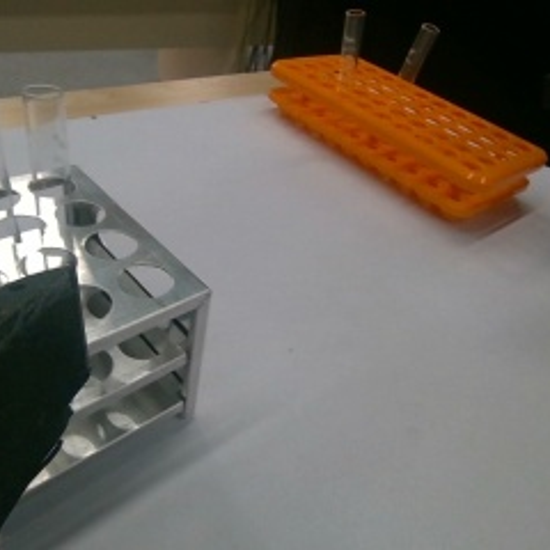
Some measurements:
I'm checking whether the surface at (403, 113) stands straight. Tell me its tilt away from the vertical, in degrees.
89 degrees
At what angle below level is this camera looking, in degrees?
39 degrees
